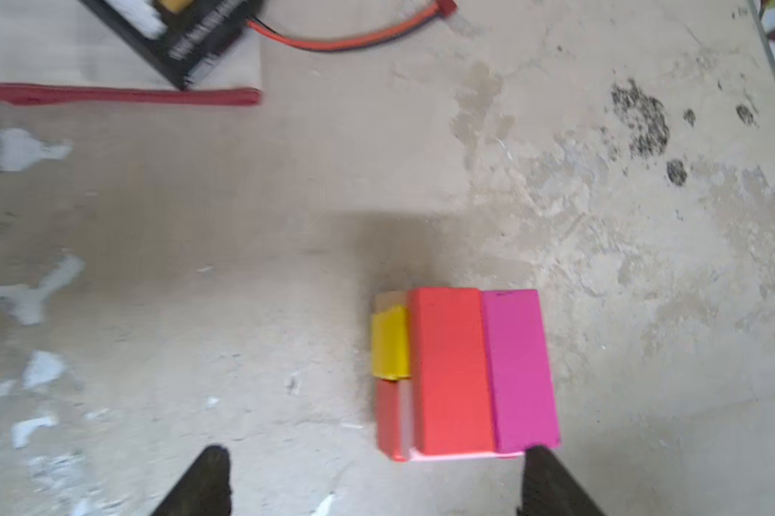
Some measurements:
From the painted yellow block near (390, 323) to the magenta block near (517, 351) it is 2.2 inches.
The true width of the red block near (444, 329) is 1.3 inches.
